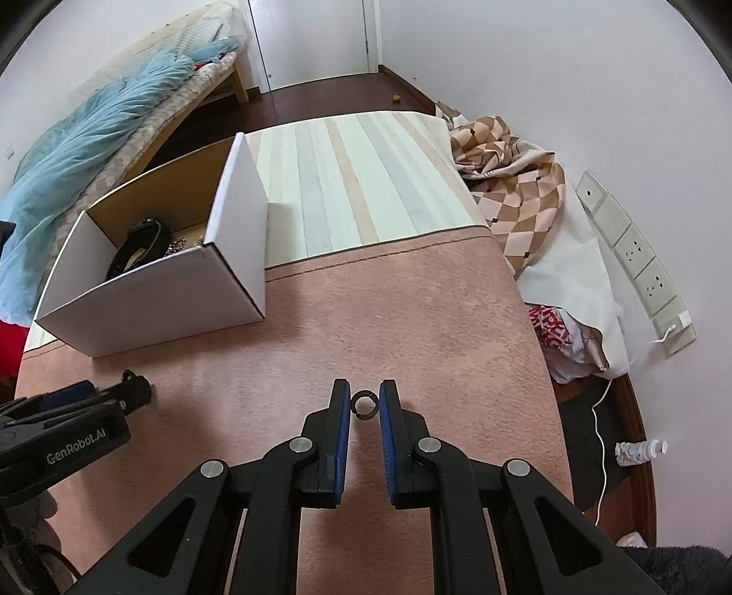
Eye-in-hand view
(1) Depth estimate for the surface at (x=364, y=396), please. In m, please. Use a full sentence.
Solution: The distance from the camera to the surface at (x=364, y=396) is 0.136m.
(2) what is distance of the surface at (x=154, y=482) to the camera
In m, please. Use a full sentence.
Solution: Seen from the camera, the surface at (x=154, y=482) lies at a depth of 0.114m.
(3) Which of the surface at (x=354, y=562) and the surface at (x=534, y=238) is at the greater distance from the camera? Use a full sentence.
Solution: Between the surface at (x=354, y=562) and the surface at (x=534, y=238), the more distant from the lens is the surface at (x=534, y=238).
